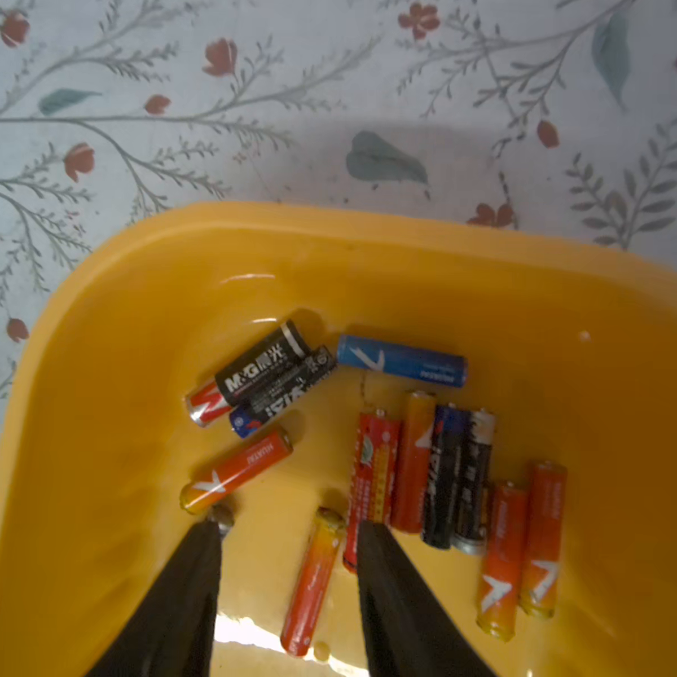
[INFO] the orange battery at [549, 473] L/R of the jaws: right
[INFO] pre-approach TCP alignment for the red battery at [379, 431]: 0.030 m right, 0.003 m up
[INFO] the red battery at [379, 431] along-axis offset from the fingertips: 0.038 m
[INFO] the orange battery at [549, 473] offset from fingertips along pointing direction: 0.028 m
